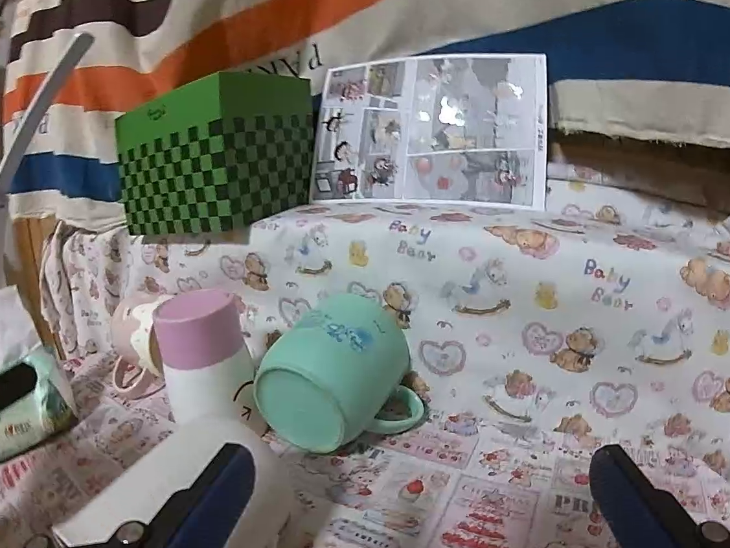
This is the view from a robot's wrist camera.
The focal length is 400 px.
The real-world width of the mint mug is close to 114 mm.
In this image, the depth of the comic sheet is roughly 327 mm.
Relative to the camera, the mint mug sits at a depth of 227 mm.
